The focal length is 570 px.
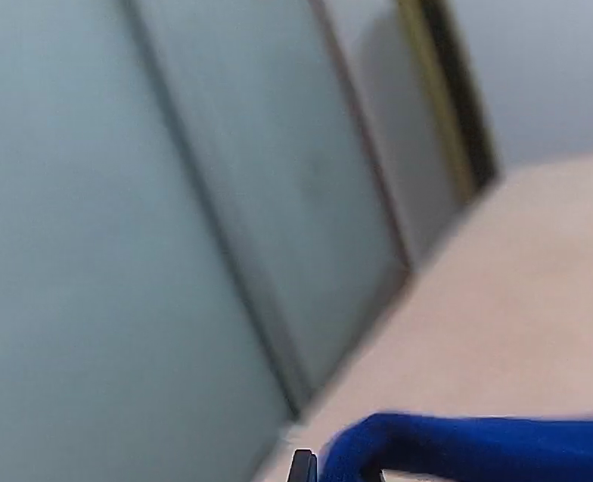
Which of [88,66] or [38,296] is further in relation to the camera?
[88,66]

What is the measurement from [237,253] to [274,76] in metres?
0.487

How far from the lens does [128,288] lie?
2.688ft

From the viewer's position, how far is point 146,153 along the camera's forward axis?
2.951 ft

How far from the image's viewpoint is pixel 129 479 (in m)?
0.739

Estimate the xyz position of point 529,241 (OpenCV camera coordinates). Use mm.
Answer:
(231, -4, 532)

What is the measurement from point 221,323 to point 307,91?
72.0cm

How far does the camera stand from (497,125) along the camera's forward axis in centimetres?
151.3

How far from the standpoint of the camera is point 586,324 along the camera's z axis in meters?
0.359

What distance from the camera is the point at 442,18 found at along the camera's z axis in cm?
120.0

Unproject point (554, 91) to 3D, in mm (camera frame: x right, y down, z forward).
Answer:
(695, -432, 1416)

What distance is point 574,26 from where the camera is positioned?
1.332 metres

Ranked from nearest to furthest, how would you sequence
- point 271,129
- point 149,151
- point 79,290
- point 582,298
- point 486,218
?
point 582,298, point 486,218, point 79,290, point 149,151, point 271,129

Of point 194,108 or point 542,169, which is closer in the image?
point 542,169

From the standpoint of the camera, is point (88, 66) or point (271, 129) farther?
point (271, 129)

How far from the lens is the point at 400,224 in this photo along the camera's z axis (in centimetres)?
173.3

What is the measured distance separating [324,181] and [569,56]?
2.499 ft

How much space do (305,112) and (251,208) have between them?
393 millimetres

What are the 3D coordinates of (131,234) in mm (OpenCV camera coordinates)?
(-252, -14, 844)

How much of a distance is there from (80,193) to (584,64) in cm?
129.5

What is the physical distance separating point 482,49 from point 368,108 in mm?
381

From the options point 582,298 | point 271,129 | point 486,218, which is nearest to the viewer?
point 582,298

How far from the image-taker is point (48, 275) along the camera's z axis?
701 mm
